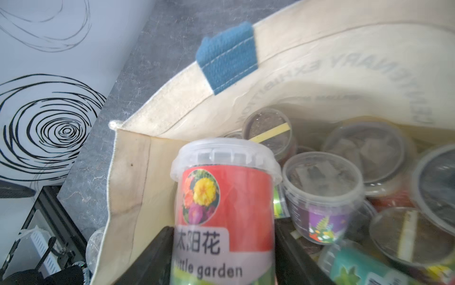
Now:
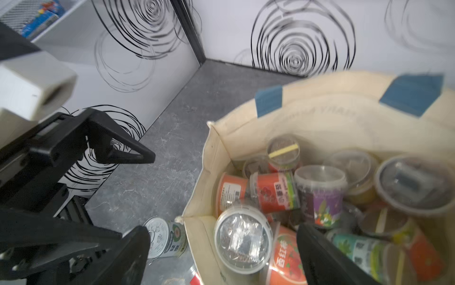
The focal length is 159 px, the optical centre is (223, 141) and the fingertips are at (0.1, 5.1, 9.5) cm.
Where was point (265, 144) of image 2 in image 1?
[240, 125]
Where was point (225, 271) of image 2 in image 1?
out of view
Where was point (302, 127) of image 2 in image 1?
[298, 93]
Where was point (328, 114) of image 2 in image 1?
[343, 69]
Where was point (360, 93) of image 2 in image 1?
[422, 23]
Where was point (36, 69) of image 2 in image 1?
out of view
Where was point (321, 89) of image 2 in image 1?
[335, 21]
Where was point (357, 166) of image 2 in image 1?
[379, 152]
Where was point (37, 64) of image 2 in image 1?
out of view
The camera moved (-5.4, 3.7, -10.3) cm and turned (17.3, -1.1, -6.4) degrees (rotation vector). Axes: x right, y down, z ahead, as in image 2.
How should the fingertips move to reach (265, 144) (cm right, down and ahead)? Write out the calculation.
Match in image 1: (240, 125)
Lens distortion: small
Without the rotation = (240, 125) rotated by (-17.3, 1.1, 6.4) degrees = (242, 176)
Shift in y = 176 - 144 = 32 px
Pixels from centre = 176 - 141 = 35 px
Depth = (focal length * move down - pixels from centre * move ahead) / shift = (159 * 3.7 - 35 * (-10.3)) / 32 = (588.3 - (-360.5)) / 32 = 948.8 / 32 = 29.6 cm
Right of the camera = (x - centre x) * depth / focal length = (265 - 223) * 29.6 / 159 = 7.8 cm
Down from the camera = (y - centre y) * depth / focal length = (144 - 141) * 29.6 / 159 = 0.6 cm
Offset = (right, down, depth) - fingertips = (7.8, 0.6, 29.6) - (0.1, 5.1, 9.5) = (7.7, -4.5, 20.1) cm
Between the fingers? no
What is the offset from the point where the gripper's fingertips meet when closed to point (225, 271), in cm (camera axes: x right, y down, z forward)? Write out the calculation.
Match in image 1: out of view, so can't triangulate
Depth by eye: about 18.3 cm
Right of the camera: about 0.3 cm
Down from the camera: about 13.9 cm
Offset = (right, down, depth) - fingertips = (0.3, 13.9, 18.3) - (0.1, 5.1, 9.5) = (0.2, 8.8, 8.8) cm
Between the fingers? no
